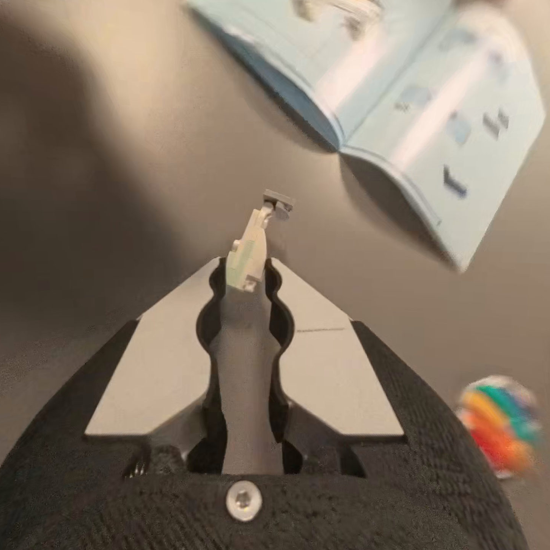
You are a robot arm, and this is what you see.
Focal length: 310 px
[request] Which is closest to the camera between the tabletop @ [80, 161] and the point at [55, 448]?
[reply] point at [55, 448]
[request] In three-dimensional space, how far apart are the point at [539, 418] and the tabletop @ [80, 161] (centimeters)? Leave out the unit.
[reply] 34.1
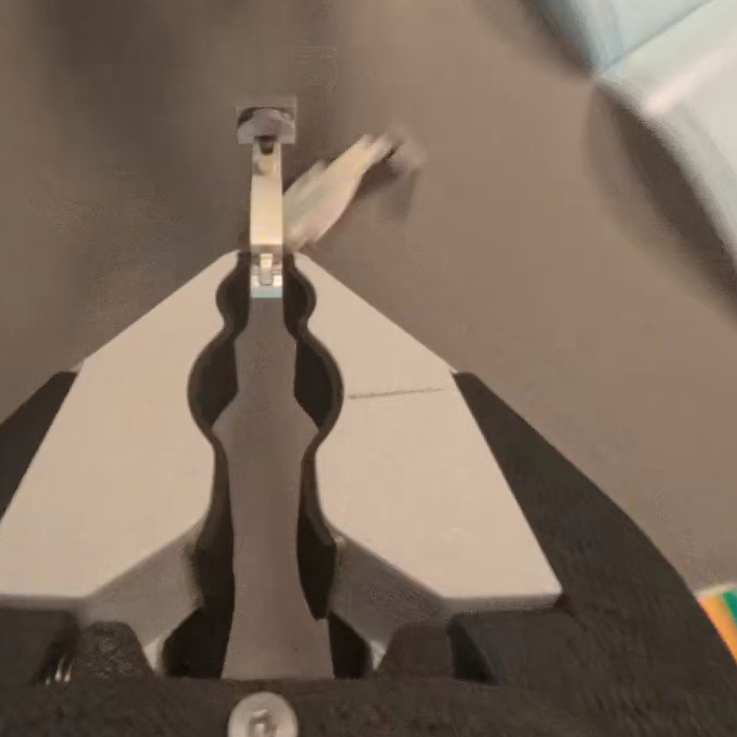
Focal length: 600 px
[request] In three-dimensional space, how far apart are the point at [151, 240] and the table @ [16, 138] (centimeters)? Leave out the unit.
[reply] 6.0
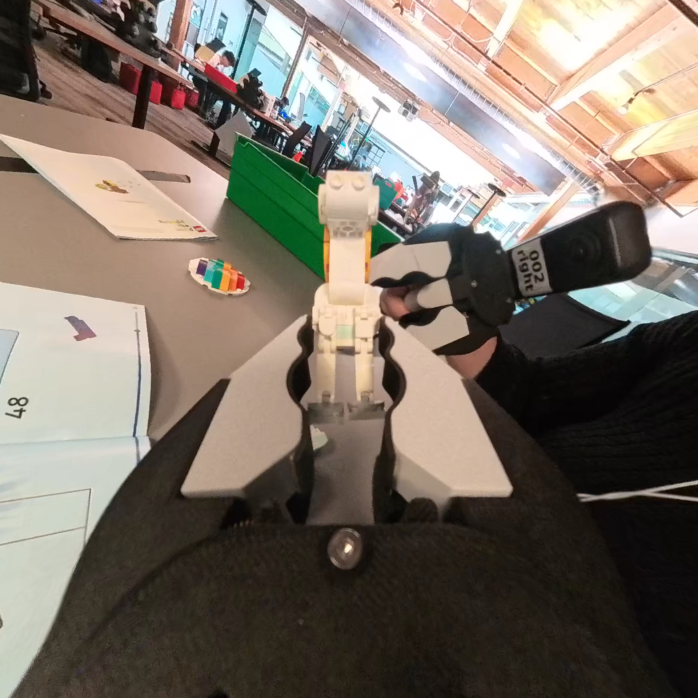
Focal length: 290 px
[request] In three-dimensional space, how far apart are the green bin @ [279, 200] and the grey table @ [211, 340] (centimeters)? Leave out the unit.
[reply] 33.2
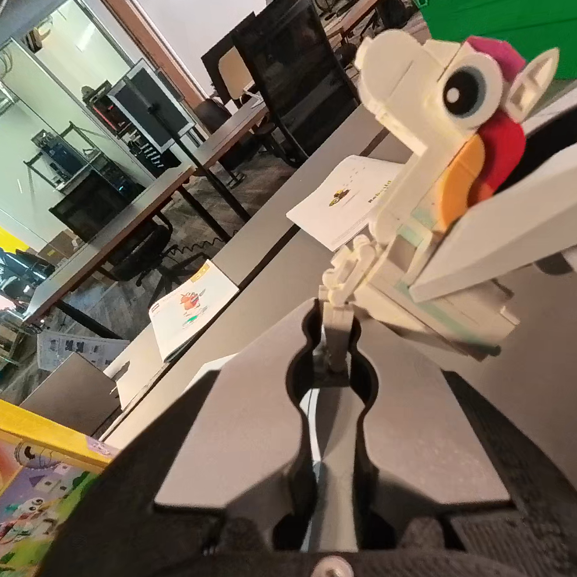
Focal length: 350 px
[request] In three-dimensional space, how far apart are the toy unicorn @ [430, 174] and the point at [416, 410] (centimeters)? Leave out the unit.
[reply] 6.4
